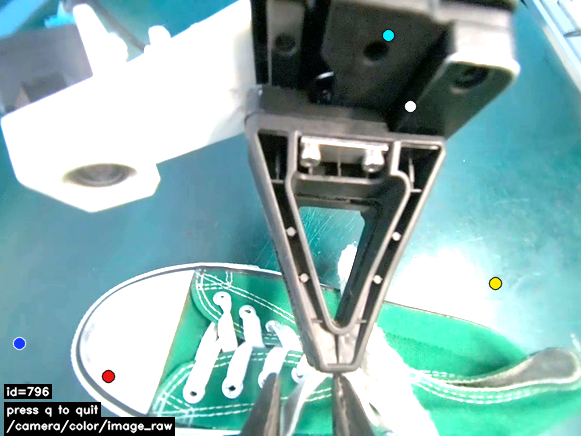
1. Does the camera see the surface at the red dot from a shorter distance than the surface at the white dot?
no
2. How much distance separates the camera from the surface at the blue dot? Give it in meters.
0.162 m
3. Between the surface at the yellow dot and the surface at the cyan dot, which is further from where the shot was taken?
the surface at the yellow dot
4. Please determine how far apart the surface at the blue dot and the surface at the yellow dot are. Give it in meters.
0.339 m
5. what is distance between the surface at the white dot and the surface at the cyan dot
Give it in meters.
0.019 m
